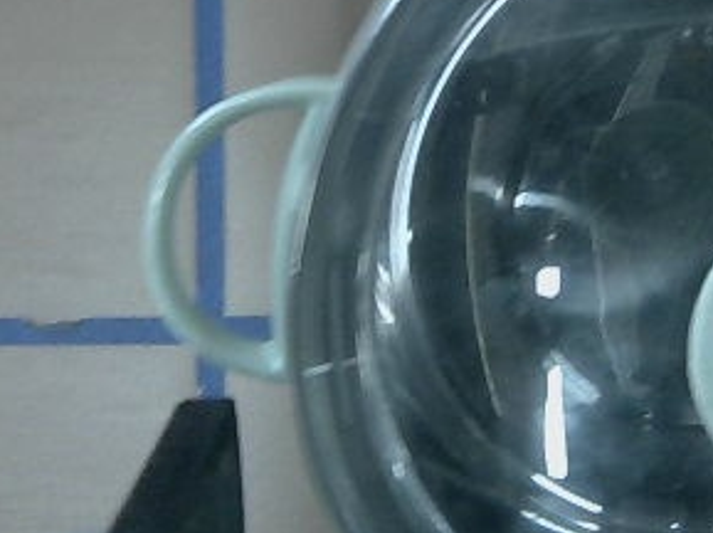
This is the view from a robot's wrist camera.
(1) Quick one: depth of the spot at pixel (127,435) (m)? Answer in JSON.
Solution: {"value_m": 0.42}
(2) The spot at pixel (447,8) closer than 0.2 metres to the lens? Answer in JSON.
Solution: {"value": false}
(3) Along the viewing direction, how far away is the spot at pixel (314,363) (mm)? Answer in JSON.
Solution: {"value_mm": 274}
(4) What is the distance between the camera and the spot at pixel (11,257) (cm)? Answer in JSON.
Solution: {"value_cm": 41}
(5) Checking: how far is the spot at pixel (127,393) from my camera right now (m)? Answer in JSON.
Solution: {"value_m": 0.42}
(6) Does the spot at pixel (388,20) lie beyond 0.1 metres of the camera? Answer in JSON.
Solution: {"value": true}
